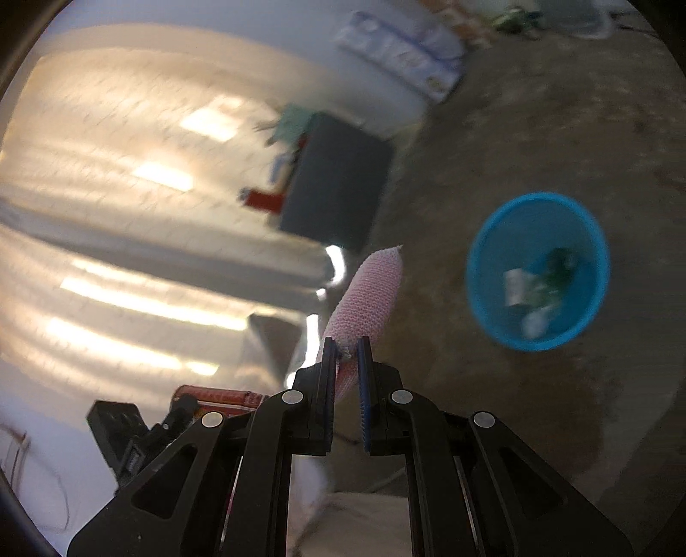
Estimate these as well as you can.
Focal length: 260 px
**Which of the two, the pink woven pouch located at (x=367, y=300) or the floor located at (x=535, y=406), is further from the camera?**
the floor

**Which of the two, the spot at pixel (x=284, y=154) or the blue waste basket located at (x=537, y=269), is further from the camera?**
the spot at pixel (x=284, y=154)

**Which of the two, the spot at pixel (x=431, y=439) or the spot at pixel (x=404, y=174), is further from the camera?**
the spot at pixel (x=404, y=174)

**Which of the two, the spot at pixel (x=257, y=268) or the spot at pixel (x=411, y=269), is further from the camera?**
the spot at pixel (x=257, y=268)

**Which of the two, the spot at pixel (x=251, y=337) or the spot at pixel (x=199, y=314), is further from the camera?**
the spot at pixel (x=199, y=314)

